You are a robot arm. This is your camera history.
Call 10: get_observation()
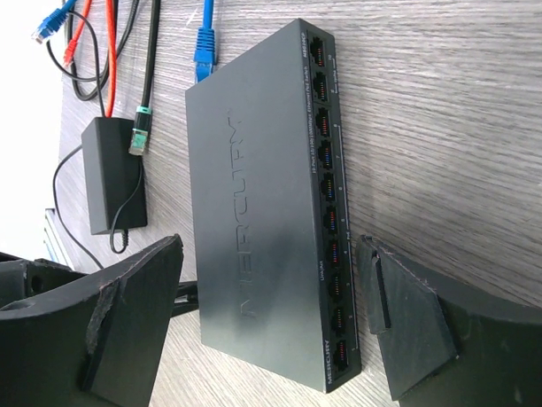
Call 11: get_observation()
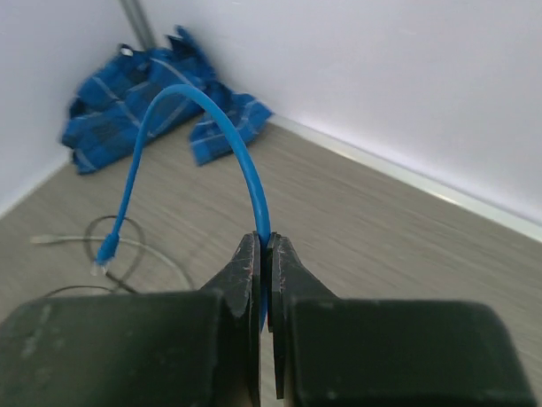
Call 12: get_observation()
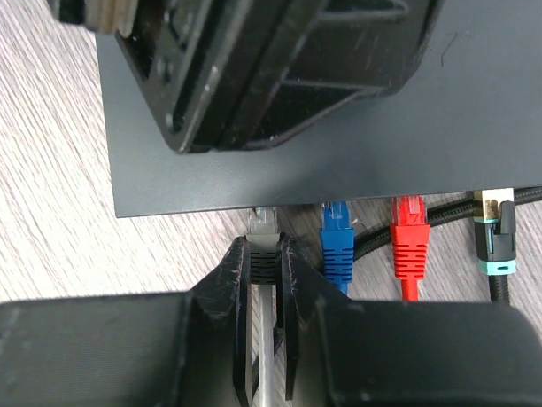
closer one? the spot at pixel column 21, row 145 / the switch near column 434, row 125 switch near column 434, row 125
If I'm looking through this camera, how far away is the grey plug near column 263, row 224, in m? 0.136
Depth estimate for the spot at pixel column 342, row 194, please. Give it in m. 0.126
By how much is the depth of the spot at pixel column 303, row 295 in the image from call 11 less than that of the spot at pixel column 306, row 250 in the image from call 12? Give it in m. 0.069
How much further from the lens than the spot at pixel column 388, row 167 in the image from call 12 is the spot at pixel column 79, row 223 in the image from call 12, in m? 0.037
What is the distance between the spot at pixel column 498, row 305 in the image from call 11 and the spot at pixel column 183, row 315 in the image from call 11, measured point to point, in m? 0.451
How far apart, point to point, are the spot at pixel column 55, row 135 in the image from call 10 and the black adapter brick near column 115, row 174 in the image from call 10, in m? 0.424
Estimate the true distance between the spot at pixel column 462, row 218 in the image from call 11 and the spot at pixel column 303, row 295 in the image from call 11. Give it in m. 0.444
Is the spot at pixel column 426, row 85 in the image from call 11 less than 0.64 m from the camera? Yes.
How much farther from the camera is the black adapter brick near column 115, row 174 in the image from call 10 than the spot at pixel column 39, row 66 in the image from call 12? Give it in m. 0.161
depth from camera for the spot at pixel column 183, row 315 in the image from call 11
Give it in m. 0.039
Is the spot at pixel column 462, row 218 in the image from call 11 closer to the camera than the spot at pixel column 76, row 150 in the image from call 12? No.
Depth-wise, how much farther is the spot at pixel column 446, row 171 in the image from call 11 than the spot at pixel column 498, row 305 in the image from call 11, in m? 0.087
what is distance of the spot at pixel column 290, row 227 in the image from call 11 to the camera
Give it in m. 0.475
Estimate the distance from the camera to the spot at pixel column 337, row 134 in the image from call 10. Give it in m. 0.158
